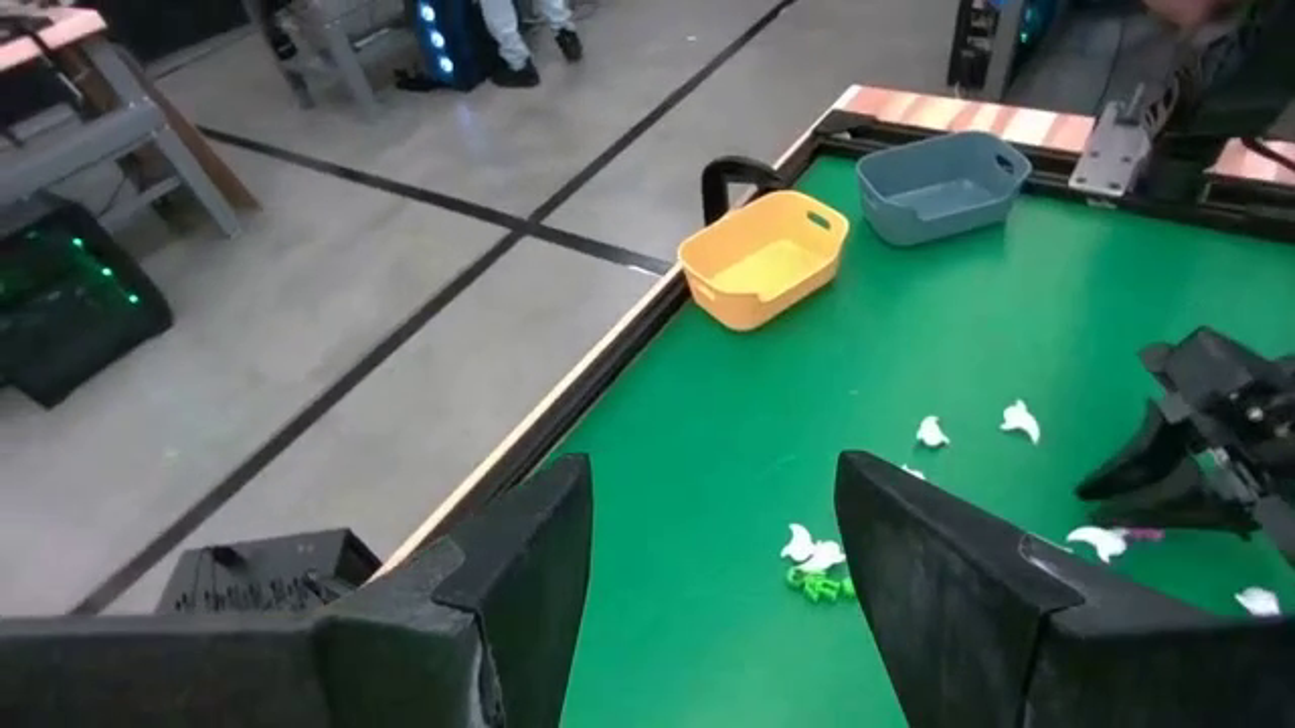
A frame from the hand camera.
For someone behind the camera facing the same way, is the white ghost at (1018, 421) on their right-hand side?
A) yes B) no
A) yes
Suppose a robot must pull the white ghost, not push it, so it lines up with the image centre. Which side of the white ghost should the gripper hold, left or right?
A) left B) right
A) left
